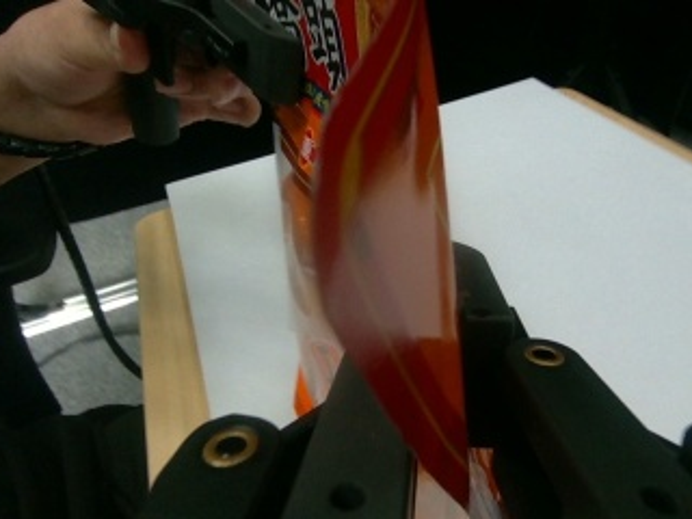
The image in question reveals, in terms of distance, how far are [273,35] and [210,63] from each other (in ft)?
0.296

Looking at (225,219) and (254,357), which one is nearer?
(254,357)

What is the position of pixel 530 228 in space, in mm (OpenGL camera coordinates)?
(167, 28, -411)

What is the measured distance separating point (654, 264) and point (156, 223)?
488 mm

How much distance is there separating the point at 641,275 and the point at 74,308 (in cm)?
142.5

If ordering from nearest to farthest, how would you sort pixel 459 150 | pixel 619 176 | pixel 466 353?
1. pixel 466 353
2. pixel 619 176
3. pixel 459 150

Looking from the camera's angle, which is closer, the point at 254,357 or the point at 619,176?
the point at 254,357

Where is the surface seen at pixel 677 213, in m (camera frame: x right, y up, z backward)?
(0.298, 0.042, -0.395)

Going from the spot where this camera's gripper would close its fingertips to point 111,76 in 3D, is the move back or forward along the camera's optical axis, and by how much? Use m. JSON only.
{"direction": "forward", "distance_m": 0.124}

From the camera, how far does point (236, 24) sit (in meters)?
0.154

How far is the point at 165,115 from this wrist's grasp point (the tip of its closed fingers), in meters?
0.202

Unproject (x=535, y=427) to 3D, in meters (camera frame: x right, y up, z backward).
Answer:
(0.025, -0.022, -0.061)

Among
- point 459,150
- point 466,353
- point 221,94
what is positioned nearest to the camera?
point 466,353

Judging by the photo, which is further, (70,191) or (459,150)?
(70,191)

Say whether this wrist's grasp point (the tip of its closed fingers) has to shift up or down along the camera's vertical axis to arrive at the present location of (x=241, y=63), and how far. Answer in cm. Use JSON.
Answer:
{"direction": "up", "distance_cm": 7.3}

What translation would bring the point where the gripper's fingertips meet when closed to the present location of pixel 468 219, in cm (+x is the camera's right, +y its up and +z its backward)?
(9.6, 4.4, -32.1)

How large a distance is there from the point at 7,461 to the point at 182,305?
0.159 m

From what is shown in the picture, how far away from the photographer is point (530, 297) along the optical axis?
0.354 m

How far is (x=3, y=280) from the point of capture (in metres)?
0.409

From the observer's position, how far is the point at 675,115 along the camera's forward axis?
131.4 centimetres

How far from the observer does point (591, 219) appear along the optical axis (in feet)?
1.334

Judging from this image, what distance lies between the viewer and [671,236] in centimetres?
37.7

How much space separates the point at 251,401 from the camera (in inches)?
12.94

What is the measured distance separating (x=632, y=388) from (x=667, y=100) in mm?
1399

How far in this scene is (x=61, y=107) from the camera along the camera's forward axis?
0.852ft

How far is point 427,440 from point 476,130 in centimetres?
53.5

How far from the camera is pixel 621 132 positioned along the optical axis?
501mm
